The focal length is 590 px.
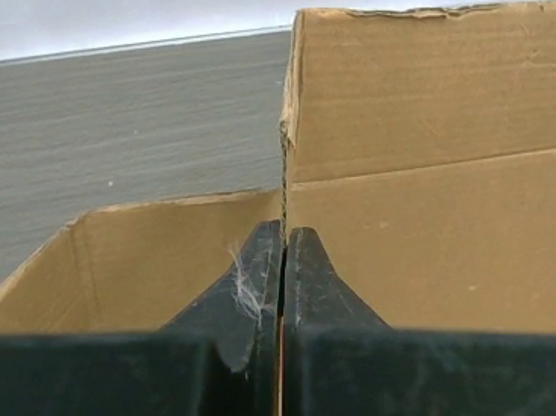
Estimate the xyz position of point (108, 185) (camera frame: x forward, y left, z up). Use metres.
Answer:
(0.453, 0.129, 0.018)

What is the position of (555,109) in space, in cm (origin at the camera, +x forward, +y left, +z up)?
(19.3, -9.2, 3.3)

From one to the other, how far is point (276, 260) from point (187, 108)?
401 mm

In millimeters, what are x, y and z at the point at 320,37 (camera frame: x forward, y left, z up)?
(158, -12, 46)

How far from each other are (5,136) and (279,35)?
26.2 centimetres

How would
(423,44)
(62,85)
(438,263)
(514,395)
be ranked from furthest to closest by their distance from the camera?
(62,85) → (438,263) → (423,44) → (514,395)

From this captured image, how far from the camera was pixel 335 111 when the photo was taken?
176mm

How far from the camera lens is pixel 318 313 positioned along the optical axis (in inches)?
3.59

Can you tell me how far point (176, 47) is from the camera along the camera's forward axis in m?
0.549

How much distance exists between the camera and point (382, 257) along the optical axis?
0.224 metres

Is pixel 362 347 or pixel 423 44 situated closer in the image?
pixel 362 347

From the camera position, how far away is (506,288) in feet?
0.834

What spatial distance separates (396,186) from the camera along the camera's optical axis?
0.663 ft

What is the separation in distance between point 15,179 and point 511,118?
1.249ft

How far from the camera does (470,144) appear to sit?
19.6cm

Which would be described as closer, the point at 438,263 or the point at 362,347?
the point at 362,347

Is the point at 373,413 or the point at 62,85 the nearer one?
the point at 373,413

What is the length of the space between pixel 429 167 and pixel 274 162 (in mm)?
278

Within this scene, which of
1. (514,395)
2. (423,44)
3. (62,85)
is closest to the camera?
(514,395)

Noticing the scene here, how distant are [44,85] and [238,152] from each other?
188mm

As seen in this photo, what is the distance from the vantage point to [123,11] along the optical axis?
541 mm

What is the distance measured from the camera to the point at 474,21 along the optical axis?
0.165 metres

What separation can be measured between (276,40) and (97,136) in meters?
0.194
